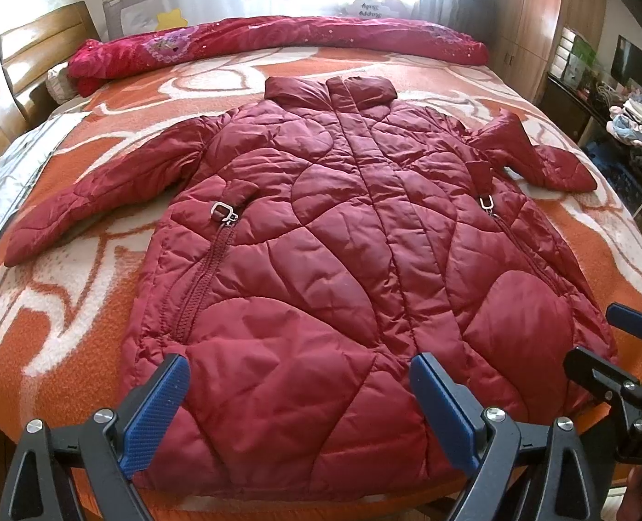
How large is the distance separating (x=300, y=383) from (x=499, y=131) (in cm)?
48.2

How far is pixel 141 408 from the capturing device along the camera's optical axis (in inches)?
2.62

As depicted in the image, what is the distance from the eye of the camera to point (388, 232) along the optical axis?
26.9 cm

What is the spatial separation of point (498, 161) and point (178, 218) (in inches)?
17.87

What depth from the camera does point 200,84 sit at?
61.6cm

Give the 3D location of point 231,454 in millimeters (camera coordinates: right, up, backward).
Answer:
(-56, -126, -146)

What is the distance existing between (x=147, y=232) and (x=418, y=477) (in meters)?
0.387

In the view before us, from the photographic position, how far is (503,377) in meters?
0.185

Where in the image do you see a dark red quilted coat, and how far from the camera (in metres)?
(336, 260), 0.247 metres

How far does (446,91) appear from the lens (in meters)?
0.642

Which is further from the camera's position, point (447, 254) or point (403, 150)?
point (403, 150)

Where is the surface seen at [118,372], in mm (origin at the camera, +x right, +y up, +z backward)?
(-188, -104, -199)

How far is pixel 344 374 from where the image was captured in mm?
184

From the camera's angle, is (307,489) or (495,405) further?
(495,405)

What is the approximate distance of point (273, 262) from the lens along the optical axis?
9.49 inches

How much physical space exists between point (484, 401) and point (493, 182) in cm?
30.1

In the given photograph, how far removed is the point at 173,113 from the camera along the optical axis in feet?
1.697

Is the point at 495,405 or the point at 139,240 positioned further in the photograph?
the point at 139,240

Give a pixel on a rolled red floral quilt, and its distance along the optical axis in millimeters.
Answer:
(267, 40), 802 millimeters
